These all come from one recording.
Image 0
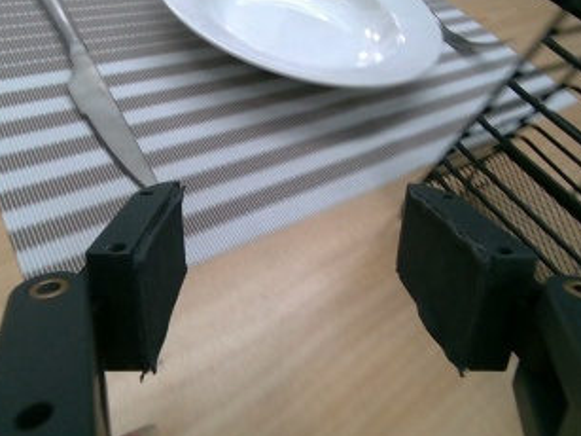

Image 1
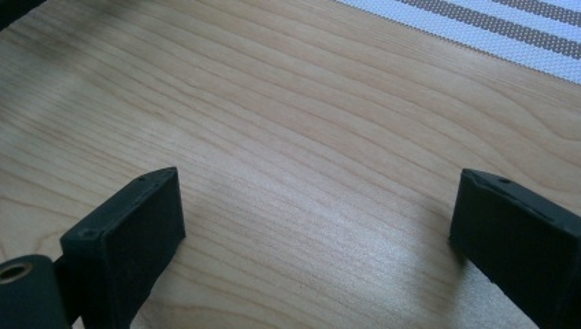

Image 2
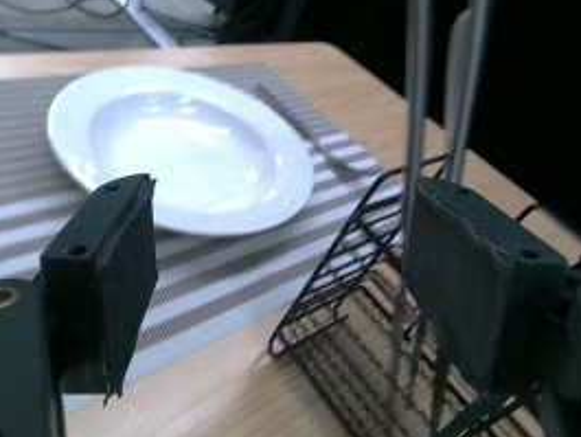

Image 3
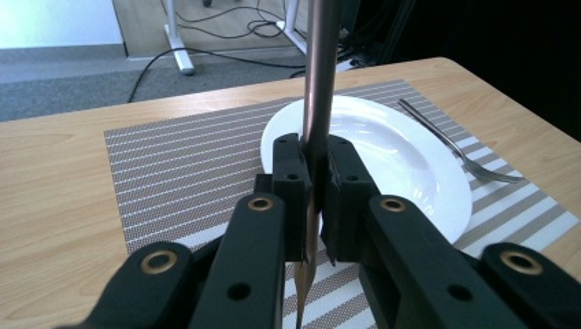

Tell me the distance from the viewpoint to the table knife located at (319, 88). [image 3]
Around 3.4 inches.

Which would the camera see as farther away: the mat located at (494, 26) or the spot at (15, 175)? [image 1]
It's the mat located at (494, 26).

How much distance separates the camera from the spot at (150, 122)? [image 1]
I'd say 4.6 inches.

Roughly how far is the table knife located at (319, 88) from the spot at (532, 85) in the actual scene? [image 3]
Just about 52.3 inches.

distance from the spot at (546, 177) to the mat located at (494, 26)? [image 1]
About 3.0 inches.

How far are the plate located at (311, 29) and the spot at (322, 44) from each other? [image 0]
Somewhere around 0.8 inches.

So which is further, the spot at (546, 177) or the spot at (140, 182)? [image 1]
I'd go with the spot at (546, 177).

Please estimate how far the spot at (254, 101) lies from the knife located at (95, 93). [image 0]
Close to 3.7 inches.

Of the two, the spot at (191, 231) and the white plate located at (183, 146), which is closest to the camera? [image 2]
Should be the spot at (191, 231).

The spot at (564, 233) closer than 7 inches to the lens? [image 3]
no

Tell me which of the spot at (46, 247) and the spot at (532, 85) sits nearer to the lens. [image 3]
The spot at (46, 247) is in front.

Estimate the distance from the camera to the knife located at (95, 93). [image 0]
That's 9.1 inches.

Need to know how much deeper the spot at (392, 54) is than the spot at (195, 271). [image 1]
1.5 inches.

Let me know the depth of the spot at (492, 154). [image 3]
Roughly 15.7 inches from the viewpoint.

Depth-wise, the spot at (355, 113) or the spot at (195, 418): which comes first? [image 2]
Closer: the spot at (195, 418)

